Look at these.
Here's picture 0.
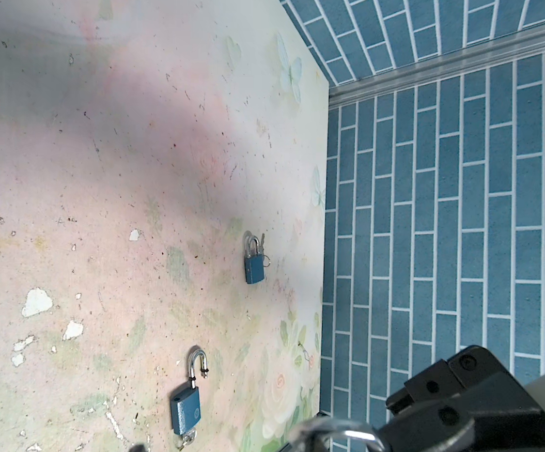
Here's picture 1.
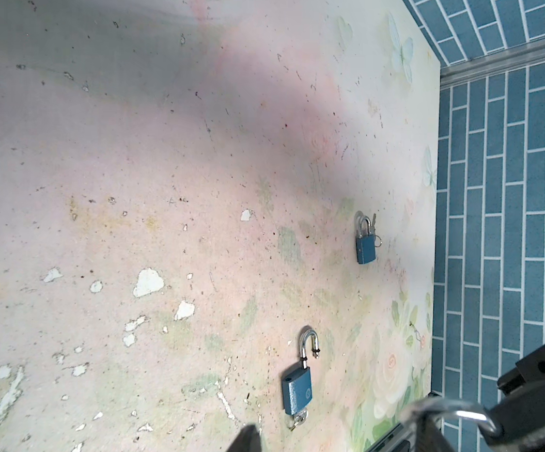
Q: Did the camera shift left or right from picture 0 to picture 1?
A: Left.
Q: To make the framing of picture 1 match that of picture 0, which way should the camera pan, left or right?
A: Right.
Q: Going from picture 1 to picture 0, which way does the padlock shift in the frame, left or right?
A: Left.
